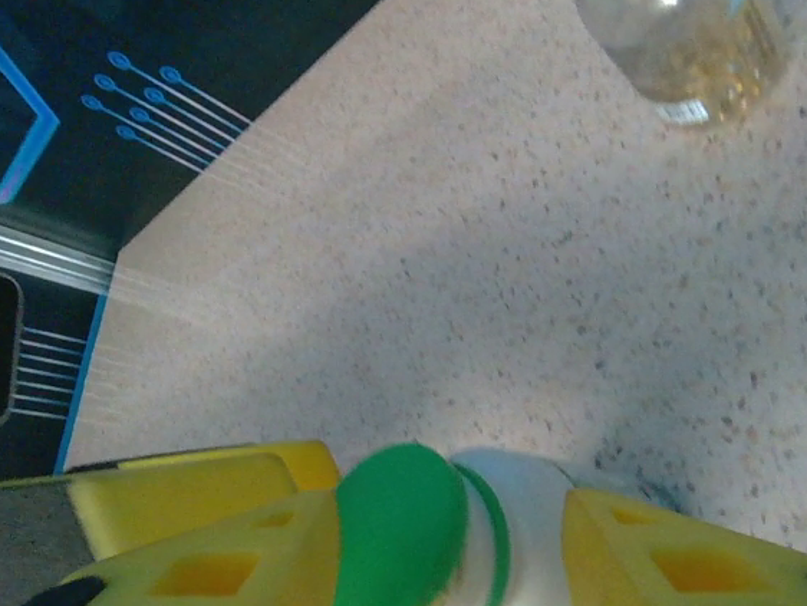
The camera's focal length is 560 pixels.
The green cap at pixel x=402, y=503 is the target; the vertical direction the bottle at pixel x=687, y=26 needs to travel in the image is down.
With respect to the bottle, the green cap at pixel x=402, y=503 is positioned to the left in the frame.
